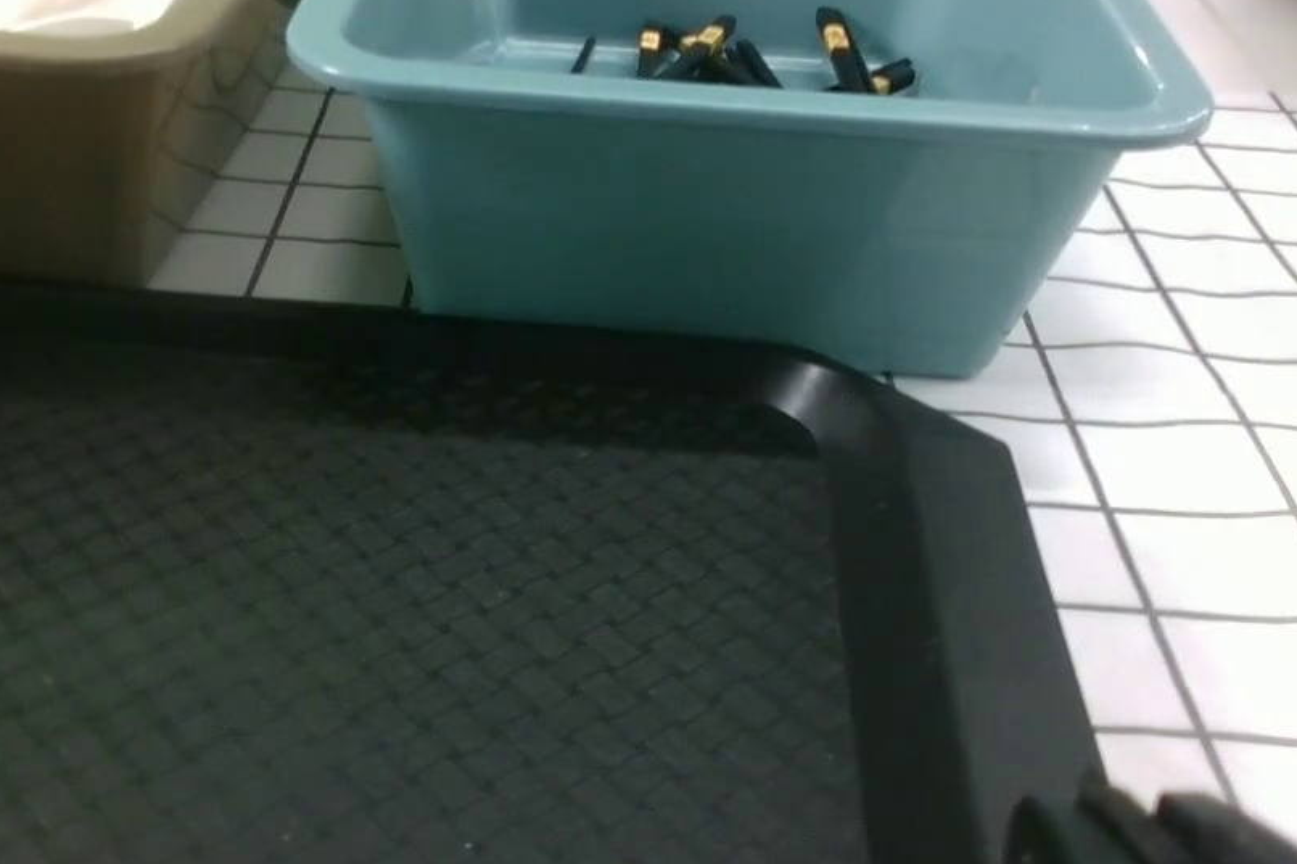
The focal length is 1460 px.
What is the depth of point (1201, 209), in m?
0.516
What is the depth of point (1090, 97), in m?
0.402
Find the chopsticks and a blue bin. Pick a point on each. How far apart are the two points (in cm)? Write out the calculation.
Chopsticks: pixel (736, 57), depth ≈ 54.9 cm
Blue bin: pixel (752, 237), depth ≈ 37.6 cm
Difference in the image plane ≈ 10.2 cm
Depth difference = 54.9 - 37.6 = 17.3 cm
Straight-line distance = sqrt(difference in the image plane^2 + depth difference^2) = sqrt(10.2^2 + 17.3^2) = 20.1 cm
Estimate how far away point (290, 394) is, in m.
0.388
